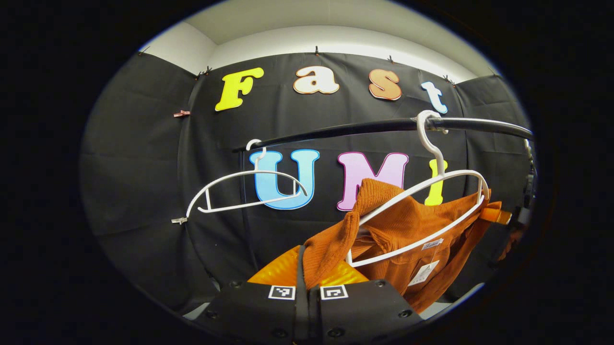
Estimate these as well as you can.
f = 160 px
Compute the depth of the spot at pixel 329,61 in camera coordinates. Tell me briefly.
The camera is separated from the spot at pixel 329,61 by 26.5 inches.
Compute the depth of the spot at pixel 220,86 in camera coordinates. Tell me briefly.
The camera is separated from the spot at pixel 220,86 by 27.5 inches.
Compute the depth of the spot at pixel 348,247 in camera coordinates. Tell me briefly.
The camera is separated from the spot at pixel 348,247 by 4.0 inches.
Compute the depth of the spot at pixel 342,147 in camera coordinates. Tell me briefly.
The camera is separated from the spot at pixel 342,147 by 26.4 inches.
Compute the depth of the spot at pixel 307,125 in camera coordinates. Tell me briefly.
The camera is separated from the spot at pixel 307,125 by 27.5 inches.
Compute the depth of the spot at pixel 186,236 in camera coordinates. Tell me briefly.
The camera is separated from the spot at pixel 186,236 by 26.4 inches.
